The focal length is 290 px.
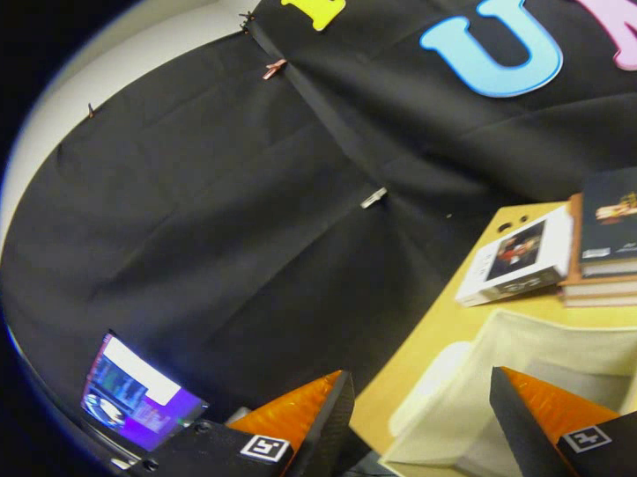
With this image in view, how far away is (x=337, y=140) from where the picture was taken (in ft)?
3.574

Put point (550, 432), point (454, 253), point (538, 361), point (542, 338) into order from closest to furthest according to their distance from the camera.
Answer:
point (550, 432)
point (542, 338)
point (538, 361)
point (454, 253)

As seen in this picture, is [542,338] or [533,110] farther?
[533,110]

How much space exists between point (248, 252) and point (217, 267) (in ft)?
0.386

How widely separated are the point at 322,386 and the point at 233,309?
0.826m

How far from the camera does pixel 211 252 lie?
90.4 cm

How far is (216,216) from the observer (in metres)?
0.931

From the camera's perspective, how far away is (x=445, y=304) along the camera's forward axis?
1.999 feet

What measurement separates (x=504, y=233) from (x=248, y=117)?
102.2 centimetres

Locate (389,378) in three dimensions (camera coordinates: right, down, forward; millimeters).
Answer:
(131, 343, 537)

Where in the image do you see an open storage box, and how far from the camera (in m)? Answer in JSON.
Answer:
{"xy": [466, 423], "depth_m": 0.250}

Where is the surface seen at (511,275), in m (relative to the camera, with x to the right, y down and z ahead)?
(0.323, 0.072, 0.407)

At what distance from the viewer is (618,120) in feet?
1.073

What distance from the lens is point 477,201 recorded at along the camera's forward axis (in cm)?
85.6

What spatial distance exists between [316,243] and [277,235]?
13.9cm

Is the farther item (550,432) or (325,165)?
(325,165)

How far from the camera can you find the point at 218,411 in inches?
30.15

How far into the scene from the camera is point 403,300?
1025 millimetres
